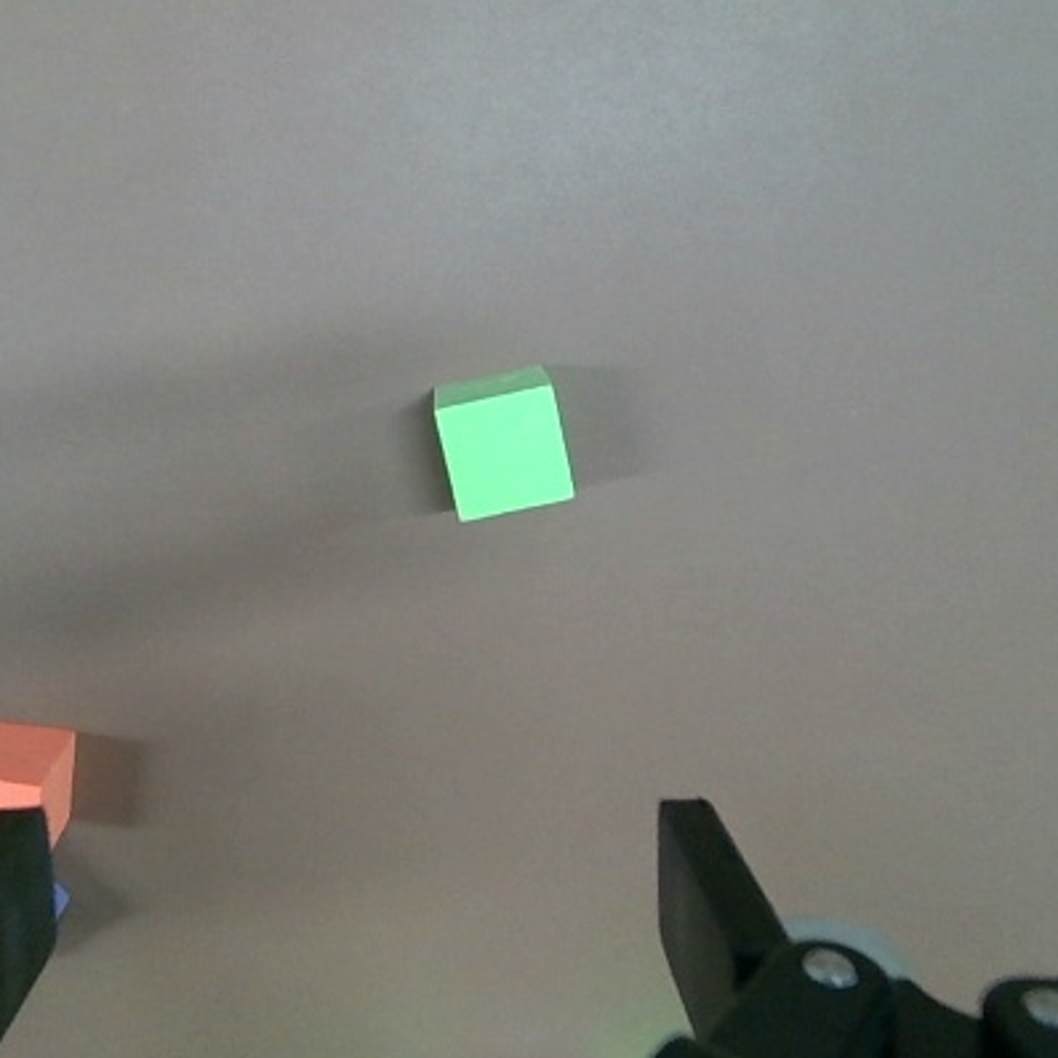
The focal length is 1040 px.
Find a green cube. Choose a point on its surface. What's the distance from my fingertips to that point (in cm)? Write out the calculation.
Where the fingertips would meet: pixel (359, 816), depth: about 16.4 cm
Green cube: pixel (505, 446), depth: about 52.1 cm
Forward = object depth - fingertip depth = 52.1 - 16.4 = 35.7 cm
Right of the fingertips: about 5.0 cm
Down from the fingertips: about -5.7 cm
Total distance = sqrt(forward^2 + right^2 + down^2) = sqrt(35.7^2 + 5.0^2 + (-5.7)^2) = 36.5 cm
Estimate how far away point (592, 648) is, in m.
0.60
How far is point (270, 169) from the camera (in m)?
0.55
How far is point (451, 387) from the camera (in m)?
0.57
